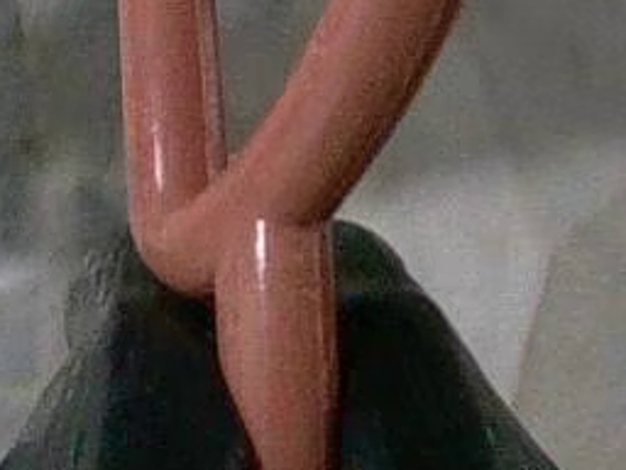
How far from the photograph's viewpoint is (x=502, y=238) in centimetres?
72.7

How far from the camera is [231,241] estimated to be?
6.5 cm

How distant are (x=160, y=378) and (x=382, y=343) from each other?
1.6 cm

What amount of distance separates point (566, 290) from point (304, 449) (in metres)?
0.685

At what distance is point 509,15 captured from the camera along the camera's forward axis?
80.5 centimetres

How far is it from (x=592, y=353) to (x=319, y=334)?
2.235 feet

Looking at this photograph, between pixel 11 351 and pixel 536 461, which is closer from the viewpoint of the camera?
pixel 536 461

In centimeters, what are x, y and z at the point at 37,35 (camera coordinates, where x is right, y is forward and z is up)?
(-19.2, 67.4, 14.0)

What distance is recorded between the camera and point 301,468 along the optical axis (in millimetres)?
62

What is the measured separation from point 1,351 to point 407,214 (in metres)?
0.295

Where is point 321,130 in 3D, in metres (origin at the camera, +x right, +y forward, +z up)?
(0.000, 0.061, 0.006)

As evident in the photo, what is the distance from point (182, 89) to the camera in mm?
77

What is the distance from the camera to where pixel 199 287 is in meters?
0.069

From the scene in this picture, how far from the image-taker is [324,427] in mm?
64

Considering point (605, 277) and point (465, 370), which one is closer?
point (465, 370)

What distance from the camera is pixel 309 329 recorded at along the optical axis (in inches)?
2.52
